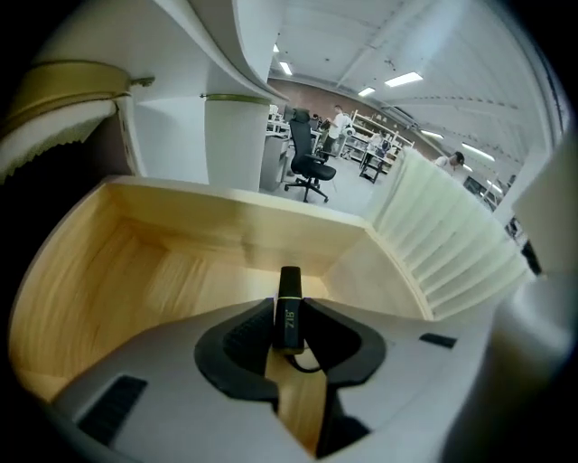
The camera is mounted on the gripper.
Say which is nearer to the lens: the drawer at (x=181, y=263) or the surface at (x=197, y=225).
the surface at (x=197, y=225)
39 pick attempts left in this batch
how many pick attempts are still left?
39 pick attempts
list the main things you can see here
Gripper, small black object, wooden drawer, office chair, people, shelves, ceiling lights
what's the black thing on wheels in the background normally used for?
It's normally used for sitting on, usually at a desk.
Does the surface at (x=298, y=227) lie beyond 0.2 m of the camera? Reply YES or NO.
NO
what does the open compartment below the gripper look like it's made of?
Light-coloured wood
